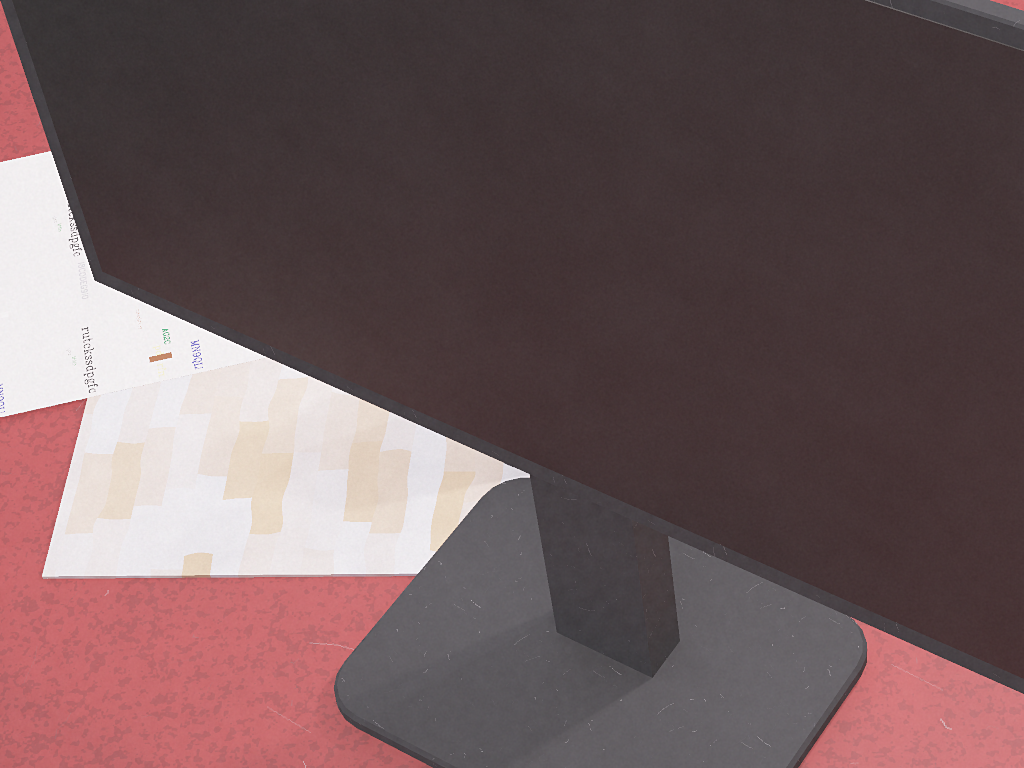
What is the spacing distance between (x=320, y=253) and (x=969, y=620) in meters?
0.320

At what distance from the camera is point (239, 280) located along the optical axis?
1.173 metres

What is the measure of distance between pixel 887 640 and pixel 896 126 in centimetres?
44.4

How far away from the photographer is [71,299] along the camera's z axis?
57.44 inches

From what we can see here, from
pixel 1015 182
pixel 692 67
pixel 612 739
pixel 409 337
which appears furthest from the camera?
pixel 612 739

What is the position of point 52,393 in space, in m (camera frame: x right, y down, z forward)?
(-0.252, 0.005, 1.411)

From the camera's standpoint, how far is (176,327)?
4.705 feet

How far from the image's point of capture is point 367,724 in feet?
4.022

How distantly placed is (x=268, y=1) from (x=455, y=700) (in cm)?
37.9

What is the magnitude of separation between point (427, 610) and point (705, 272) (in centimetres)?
35.8

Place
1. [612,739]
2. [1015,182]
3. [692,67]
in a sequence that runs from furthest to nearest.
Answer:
[612,739]
[692,67]
[1015,182]

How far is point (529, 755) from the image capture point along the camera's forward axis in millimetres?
1202

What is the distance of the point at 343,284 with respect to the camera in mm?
1122

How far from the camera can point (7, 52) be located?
162.0 centimetres

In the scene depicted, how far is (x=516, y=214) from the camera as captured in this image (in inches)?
39.76

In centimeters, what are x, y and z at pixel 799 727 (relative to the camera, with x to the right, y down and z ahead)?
(13.4, 16.0, 119.5)

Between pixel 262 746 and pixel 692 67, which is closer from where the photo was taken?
pixel 692 67

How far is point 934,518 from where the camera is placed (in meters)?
0.986

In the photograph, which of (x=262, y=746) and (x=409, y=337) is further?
(x=262, y=746)

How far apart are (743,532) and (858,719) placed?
0.180 meters

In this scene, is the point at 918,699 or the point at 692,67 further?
the point at 918,699

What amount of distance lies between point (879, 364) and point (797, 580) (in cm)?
16.1

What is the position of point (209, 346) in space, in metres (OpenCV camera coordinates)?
(-0.167, -0.021, 1.421)
